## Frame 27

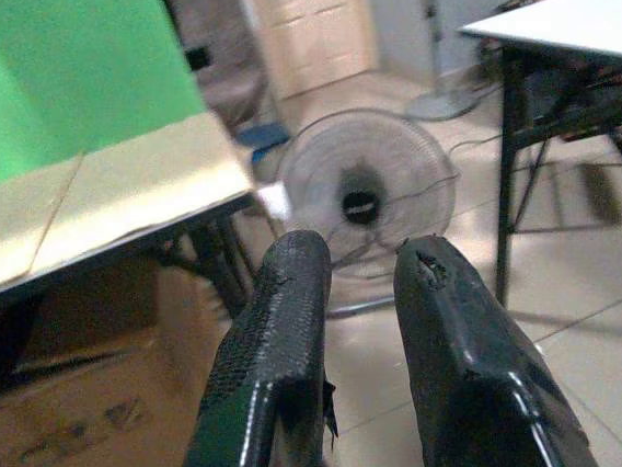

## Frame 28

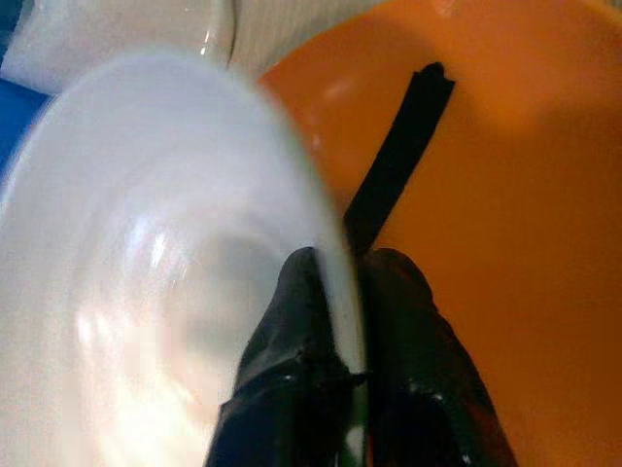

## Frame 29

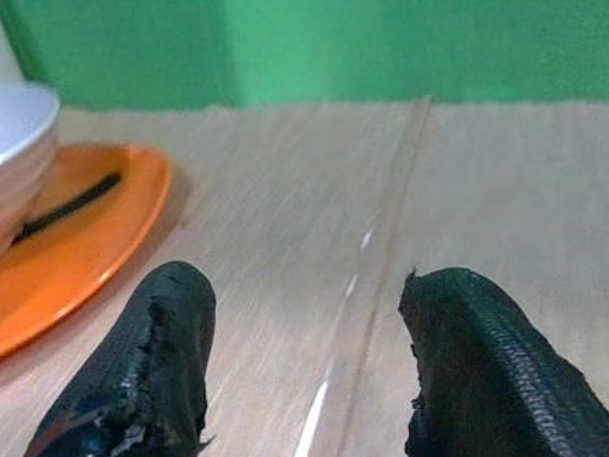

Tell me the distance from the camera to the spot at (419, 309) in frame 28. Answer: It's 6.8 cm away.
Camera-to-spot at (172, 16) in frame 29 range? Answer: It's roughly 42.5 cm from the lens.
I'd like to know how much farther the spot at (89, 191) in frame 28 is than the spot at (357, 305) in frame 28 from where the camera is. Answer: My estimate is 6.8 cm.
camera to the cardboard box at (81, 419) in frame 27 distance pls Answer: 60.3 cm or so.
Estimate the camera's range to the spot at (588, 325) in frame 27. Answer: Close to 98.5 cm.
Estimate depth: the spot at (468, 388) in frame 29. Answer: Looks like 7.5 cm.
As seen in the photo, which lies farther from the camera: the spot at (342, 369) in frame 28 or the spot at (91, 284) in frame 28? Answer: I'd go with the spot at (91, 284) in frame 28.
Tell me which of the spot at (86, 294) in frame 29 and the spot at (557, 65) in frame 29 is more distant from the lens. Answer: The farther one is the spot at (557, 65) in frame 29.
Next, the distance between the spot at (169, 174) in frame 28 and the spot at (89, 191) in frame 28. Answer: Estimated: 3.3 cm.
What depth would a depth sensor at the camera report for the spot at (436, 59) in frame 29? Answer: Estimated at 39.4 cm.
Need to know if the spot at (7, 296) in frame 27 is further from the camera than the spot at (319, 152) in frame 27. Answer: no
